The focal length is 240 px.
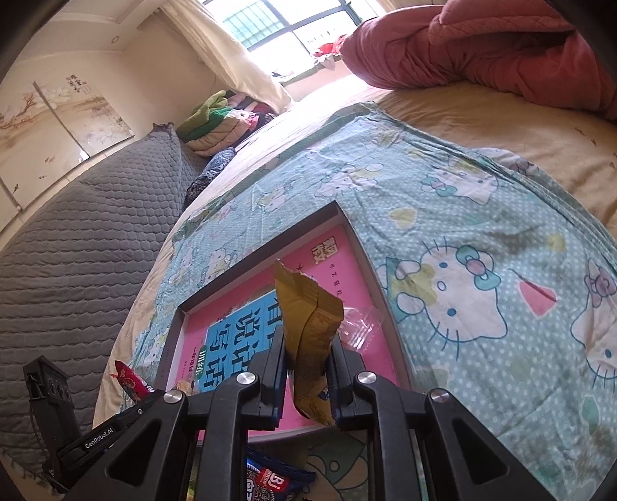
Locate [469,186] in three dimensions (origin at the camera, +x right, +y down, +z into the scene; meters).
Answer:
(0.173, -0.073, 0.212)

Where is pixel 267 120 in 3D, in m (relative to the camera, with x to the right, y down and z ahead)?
(-0.314, -1.025, 1.675)

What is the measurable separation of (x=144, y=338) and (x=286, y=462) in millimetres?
440

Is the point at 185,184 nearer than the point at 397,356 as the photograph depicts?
No

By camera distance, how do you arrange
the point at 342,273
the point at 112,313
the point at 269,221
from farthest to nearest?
1. the point at 112,313
2. the point at 269,221
3. the point at 342,273

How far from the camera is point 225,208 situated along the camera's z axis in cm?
62.9

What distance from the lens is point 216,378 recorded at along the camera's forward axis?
0.742 feet

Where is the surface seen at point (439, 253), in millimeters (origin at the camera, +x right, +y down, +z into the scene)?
(113, 1, 186)

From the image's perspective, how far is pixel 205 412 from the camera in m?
0.060

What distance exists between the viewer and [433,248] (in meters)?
0.193

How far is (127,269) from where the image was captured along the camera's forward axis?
709 millimetres

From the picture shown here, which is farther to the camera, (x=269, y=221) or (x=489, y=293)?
(x=269, y=221)

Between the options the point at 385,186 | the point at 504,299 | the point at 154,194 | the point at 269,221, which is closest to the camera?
the point at 504,299

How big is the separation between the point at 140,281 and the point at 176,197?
59.5cm

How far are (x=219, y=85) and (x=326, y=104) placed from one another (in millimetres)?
1903

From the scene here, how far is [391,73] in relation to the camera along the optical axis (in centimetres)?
49.5

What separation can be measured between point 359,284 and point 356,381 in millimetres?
140

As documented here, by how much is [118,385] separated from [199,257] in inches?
14.55

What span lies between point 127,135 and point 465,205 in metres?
2.052

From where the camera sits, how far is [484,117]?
27.7 cm

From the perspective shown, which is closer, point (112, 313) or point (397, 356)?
point (397, 356)

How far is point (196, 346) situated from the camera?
293mm

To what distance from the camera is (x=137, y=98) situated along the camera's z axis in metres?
1.539
